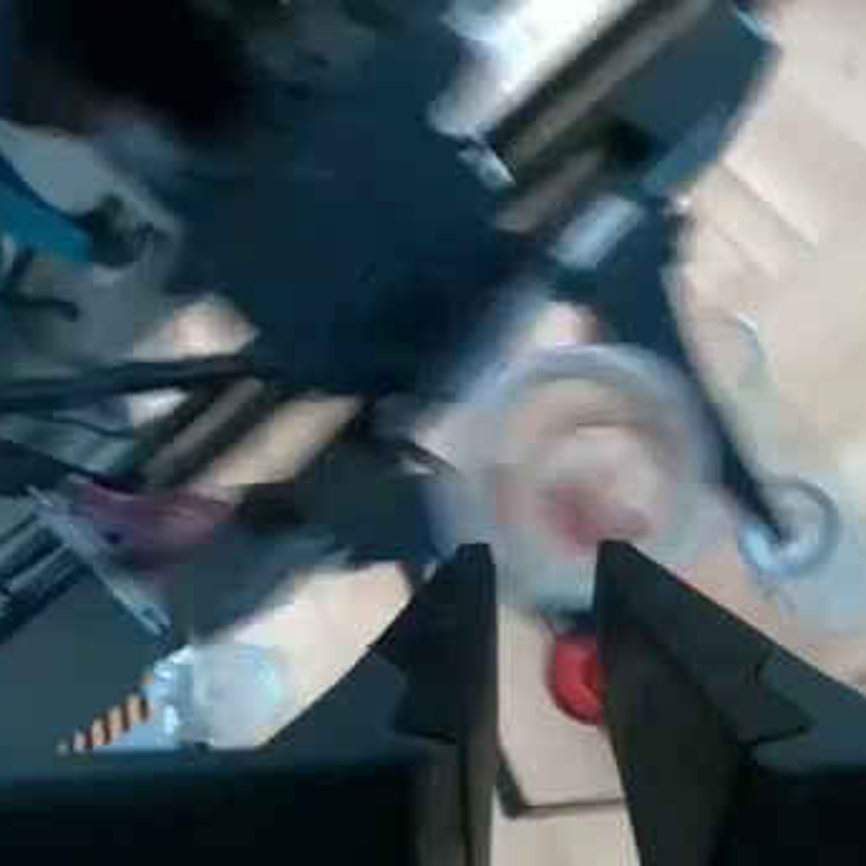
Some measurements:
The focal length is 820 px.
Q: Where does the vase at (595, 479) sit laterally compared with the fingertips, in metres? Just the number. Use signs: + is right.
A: 0.022
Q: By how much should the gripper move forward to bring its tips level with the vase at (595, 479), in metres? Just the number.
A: 0.078
